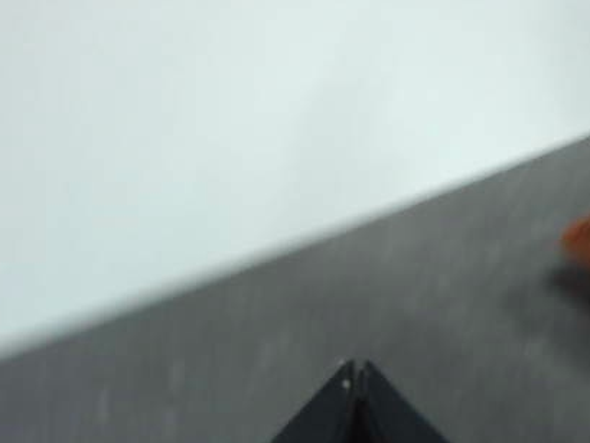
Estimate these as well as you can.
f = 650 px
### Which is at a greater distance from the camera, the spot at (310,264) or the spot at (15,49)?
spot at (310,264)

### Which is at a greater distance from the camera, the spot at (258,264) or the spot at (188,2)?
spot at (258,264)

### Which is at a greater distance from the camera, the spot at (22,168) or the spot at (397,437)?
spot at (22,168)

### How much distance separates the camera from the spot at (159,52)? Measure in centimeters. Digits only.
71.7

